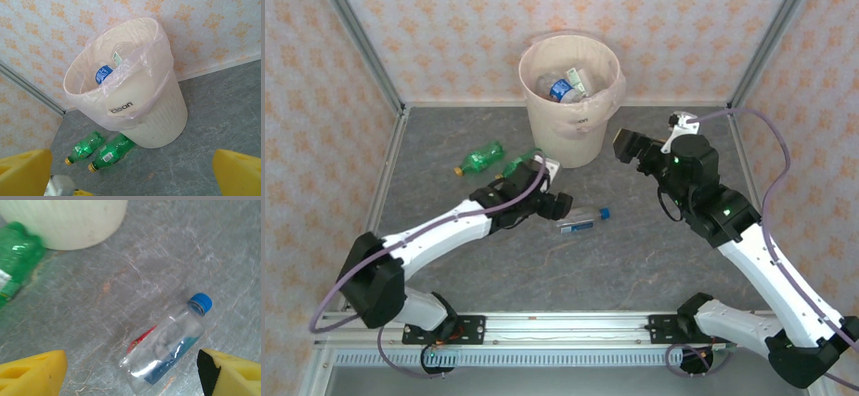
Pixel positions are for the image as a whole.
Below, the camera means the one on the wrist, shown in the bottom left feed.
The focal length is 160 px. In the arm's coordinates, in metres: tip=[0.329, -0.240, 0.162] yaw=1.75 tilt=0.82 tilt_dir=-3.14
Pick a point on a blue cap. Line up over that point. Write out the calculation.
Blue cap: at (202, 302)
Where the gripper would land: (113, 357)
Offset right in the picture: about 0.121 m
Offset up in the picture: about 0.074 m
Picture right, in the arm's axes = (cos(yaw), sin(yaw)) = (cos(1.75), sin(1.75)) = (-0.178, 0.984)
Picture up, in the arm's axes = (-sin(yaw), cos(yaw)) = (-0.984, -0.178)
Move = offset right * picture right + offset up * picture up = 0.121 * (-0.178, 0.984) + 0.074 * (-0.984, -0.178) = (-0.094, 0.106) m
Target = tip + move = (0.329, -0.240) + (-0.094, 0.106) = (0.235, -0.134) m
Distance to move = sqrt((-0.094)^2 + 0.106^2) = 0.142 m
Lined up already (within 0.02 m)? 0.142 >= 0.02, so no
